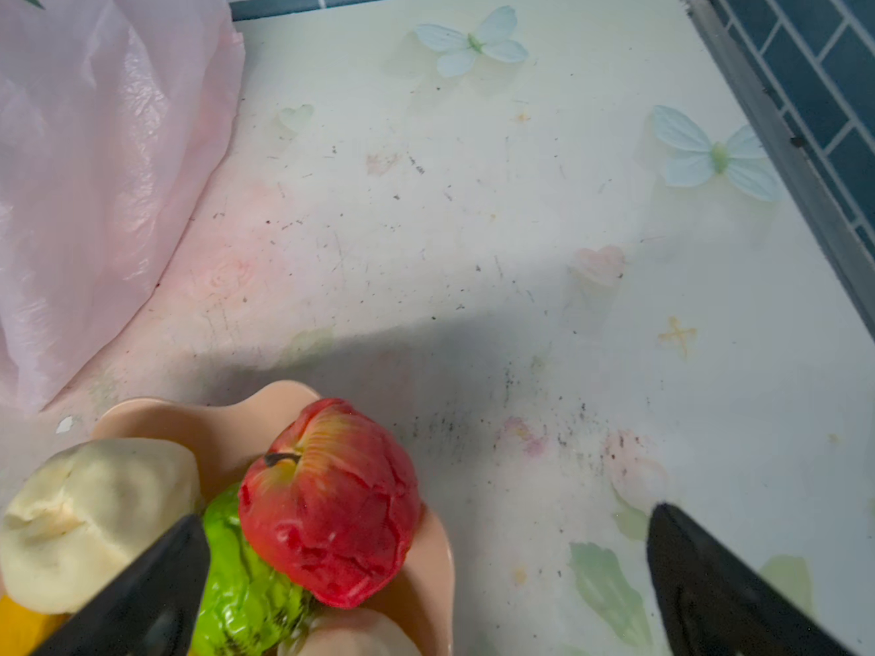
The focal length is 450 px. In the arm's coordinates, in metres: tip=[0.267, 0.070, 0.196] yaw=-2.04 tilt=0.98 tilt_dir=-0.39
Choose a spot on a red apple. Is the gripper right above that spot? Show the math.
Red apple: pixel (329, 500)
Going straight down, the gripper lands at: (450, 538)
Error right in the picture ≈ -0.041 m
Error up in the picture ≈ 0.012 m
Picture right, in the arm's axes = (cos(yaw), sin(yaw)) = (cos(-2.04), sin(-2.04)) = (-0.452, -0.892)
Picture up, in the arm's axes = (-sin(yaw), cos(yaw)) = (0.892, -0.452)
Move = error right * picture right + error up * picture up = -0.041 * (-0.452, -0.892) + 0.012 * (0.892, -0.452) = (0.029, 0.031) m
Target = tip + move = (0.267, 0.070) + (0.029, 0.031) = (0.296, 0.101) m
Length of the move = sqrt(0.029^2 + 0.031^2) = 0.042 m
Lined up (within 0.02 m)? 0.042 >= 0.02, so no
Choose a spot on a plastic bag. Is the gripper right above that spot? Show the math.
Plastic bag: pixel (8, 81)
Going straight down, the gripper lands at: (450, 538)
Error right in the picture ≈ -0.226 m
Error up in the picture ≈ 0.203 m
Picture right, in the arm's axes = (cos(yaw), sin(yaw)) = (cos(-2.04), sin(-2.04)) = (-0.452, -0.892)
Picture up, in the arm's axes = (-sin(yaw), cos(yaw)) = (0.892, -0.452)
Move = error right * picture right + error up * picture up = -0.226 * (-0.452, -0.892) + 0.203 * (0.892, -0.452) = (0.283, 0.110) m
Target = tip + move = (0.267, 0.070) + (0.283, 0.110) = (0.550, 0.180) m
Length of the move = sqrt(0.283^2 + 0.110^2) = 0.304 m
Lined up (within 0.02 m)? 0.304 >= 0.02, so no
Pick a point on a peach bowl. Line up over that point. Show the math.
Peach bowl: pixel (228, 433)
Going straight down, the gripper lands at: (450, 538)
Error right in the picture ≈ -0.125 m
Error up in the picture ≈ 0.050 m
Picture right, in the arm's axes = (cos(yaw), sin(yaw)) = (cos(-2.04), sin(-2.04)) = (-0.452, -0.892)
Picture up, in the arm's axes = (-sin(yaw), cos(yaw)) = (0.892, -0.452)
Move = error right * picture right + error up * picture up = -0.125 * (-0.452, -0.892) + 0.050 * (0.892, -0.452) = (0.101, 0.089) m
Target = tip + move = (0.267, 0.070) + (0.101, 0.089) = (0.368, 0.159) m
Length of the move = sqrt(0.101^2 + 0.089^2) = 0.135 m
Lined up before the move (within 0.02 m)? 0.135 >= 0.02, so no
